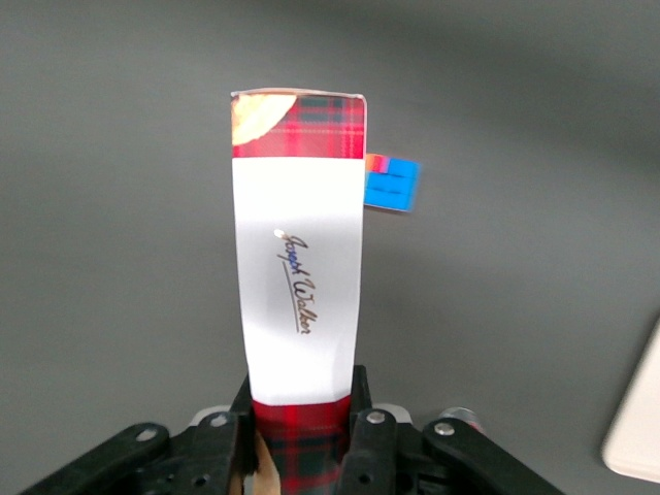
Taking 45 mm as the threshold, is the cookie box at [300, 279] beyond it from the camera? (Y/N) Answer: Y
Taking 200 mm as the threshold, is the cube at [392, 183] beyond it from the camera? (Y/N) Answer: Y
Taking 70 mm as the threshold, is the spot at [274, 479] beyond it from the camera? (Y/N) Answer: Y
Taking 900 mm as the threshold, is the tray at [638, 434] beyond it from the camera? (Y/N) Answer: N
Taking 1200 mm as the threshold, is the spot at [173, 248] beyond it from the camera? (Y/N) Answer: N
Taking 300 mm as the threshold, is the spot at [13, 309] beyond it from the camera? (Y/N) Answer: Y
